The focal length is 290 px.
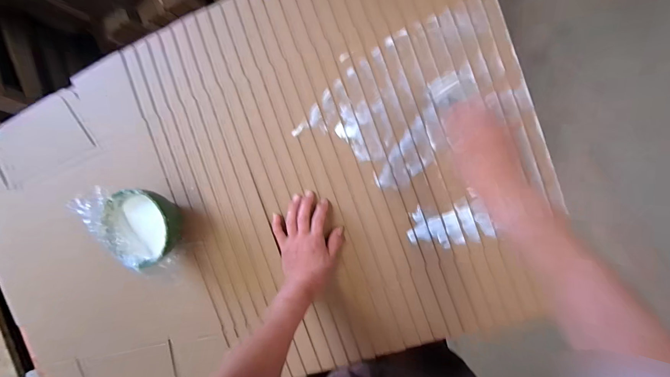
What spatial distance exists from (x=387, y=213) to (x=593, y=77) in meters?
1.137

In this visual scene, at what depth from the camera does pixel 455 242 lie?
0.500 meters

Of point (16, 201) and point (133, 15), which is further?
point (133, 15)

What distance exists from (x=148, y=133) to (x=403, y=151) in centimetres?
47.2

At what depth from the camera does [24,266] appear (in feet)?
2.323

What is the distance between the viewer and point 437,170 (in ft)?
1.610

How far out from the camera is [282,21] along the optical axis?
0.504 meters

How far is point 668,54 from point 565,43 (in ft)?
0.934

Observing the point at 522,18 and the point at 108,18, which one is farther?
the point at 522,18

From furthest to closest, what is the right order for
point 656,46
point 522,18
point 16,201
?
point 522,18 > point 656,46 > point 16,201

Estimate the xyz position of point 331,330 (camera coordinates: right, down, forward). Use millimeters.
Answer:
(-6, 260, 537)

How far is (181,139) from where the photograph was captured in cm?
54.0

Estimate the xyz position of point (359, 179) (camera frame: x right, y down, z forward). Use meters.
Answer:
(0.042, -0.015, 0.507)

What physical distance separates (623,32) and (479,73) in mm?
947

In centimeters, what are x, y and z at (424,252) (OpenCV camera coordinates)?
(15.4, 11.1, 50.5)

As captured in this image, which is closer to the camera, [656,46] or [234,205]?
[234,205]

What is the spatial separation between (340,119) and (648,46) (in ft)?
3.797

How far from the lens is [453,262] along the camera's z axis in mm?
504

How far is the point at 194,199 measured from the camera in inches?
21.26

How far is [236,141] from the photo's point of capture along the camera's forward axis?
1.727ft

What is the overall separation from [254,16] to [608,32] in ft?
3.968

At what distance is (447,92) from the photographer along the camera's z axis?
472 mm

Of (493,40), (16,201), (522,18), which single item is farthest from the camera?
(522,18)
